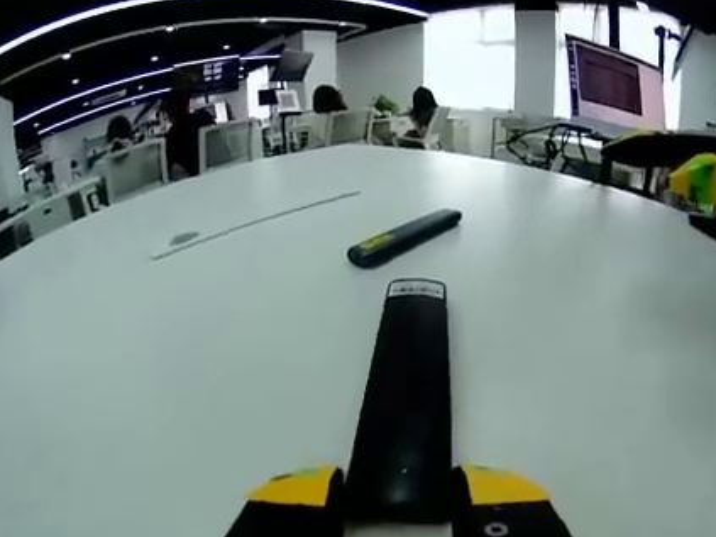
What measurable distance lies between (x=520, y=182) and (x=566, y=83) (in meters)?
4.234

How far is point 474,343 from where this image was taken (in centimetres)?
18.3

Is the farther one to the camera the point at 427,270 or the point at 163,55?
the point at 163,55

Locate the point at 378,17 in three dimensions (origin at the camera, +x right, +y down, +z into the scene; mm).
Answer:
(213, -4119, 4752)

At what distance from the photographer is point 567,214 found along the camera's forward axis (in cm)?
39.6

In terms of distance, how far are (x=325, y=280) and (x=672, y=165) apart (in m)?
0.279

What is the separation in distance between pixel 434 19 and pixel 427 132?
117.42 inches

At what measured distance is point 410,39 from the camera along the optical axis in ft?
15.468

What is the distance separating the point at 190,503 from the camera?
0.104 meters

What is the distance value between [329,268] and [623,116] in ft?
2.810

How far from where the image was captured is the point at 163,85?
503.4 cm

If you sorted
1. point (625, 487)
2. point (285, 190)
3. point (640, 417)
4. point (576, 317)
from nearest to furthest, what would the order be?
point (625, 487), point (640, 417), point (576, 317), point (285, 190)

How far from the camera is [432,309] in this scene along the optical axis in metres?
0.186

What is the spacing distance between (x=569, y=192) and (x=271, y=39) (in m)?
6.963

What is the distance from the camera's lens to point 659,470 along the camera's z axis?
9.0 cm

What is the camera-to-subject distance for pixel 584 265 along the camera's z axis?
0.263 m

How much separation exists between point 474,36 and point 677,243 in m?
5.110

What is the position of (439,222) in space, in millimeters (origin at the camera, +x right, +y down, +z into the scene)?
(77, -45, 333)

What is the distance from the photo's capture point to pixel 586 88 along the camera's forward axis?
62.3 cm

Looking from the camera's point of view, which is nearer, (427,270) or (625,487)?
(625,487)

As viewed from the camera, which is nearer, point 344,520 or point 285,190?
point 344,520

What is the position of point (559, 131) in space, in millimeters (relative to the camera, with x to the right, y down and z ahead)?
(447, -330, 678)

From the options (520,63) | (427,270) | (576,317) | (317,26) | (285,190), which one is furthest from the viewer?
(317,26)
